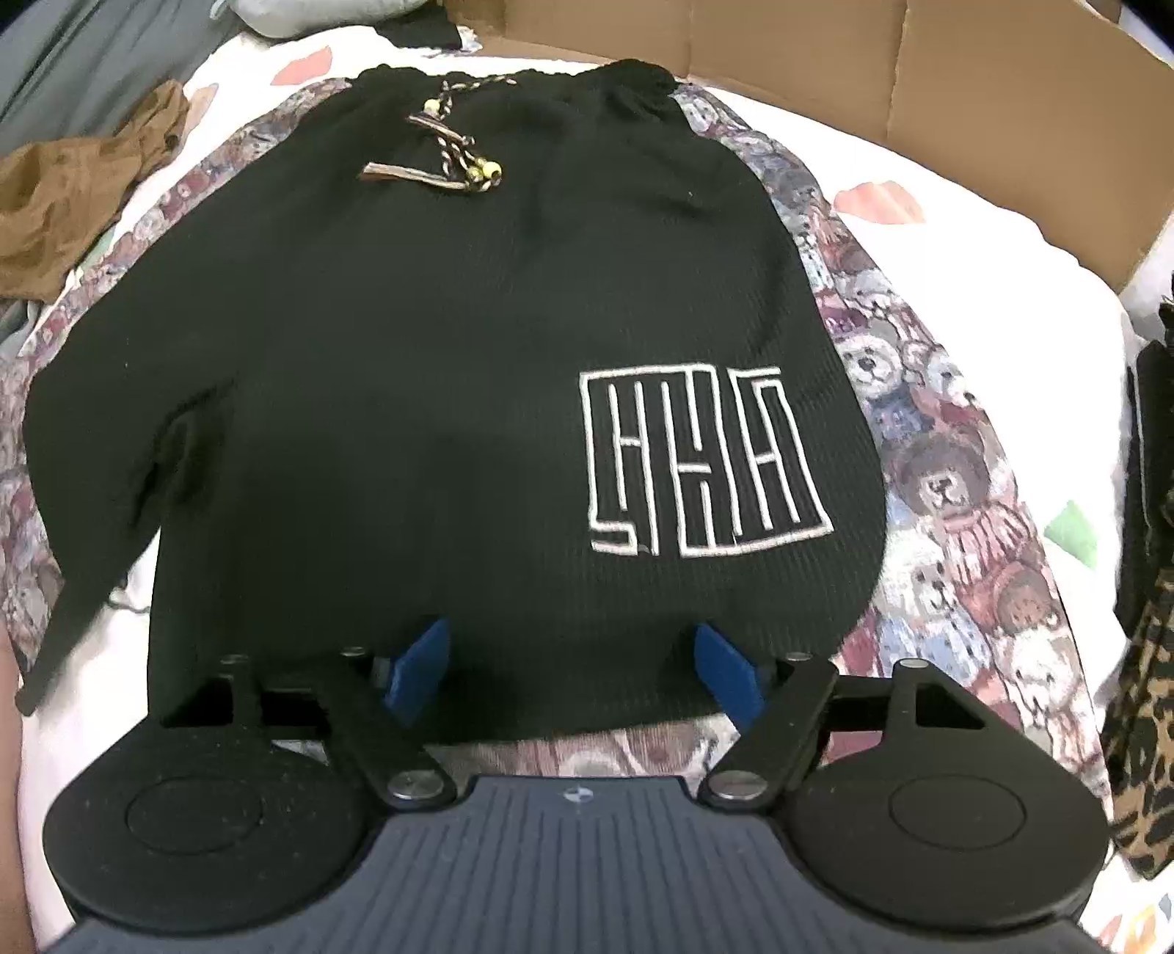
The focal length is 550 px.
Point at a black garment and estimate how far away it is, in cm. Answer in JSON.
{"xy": [348, 395], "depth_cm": 21.8}
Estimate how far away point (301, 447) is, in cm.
20.6
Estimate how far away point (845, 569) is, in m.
0.175
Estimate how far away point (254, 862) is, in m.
0.042
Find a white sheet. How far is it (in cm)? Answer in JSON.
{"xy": [1033, 332], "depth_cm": 22.7}
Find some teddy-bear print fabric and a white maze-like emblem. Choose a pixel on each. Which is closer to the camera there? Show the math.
Teddy-bear print fabric: at (968, 597), depth ≈ 16.3 cm
White maze-like emblem: at (662, 425), depth ≈ 21.0 cm
Compare the depths: 16.3 < 21.0
Answer: teddy-bear print fabric
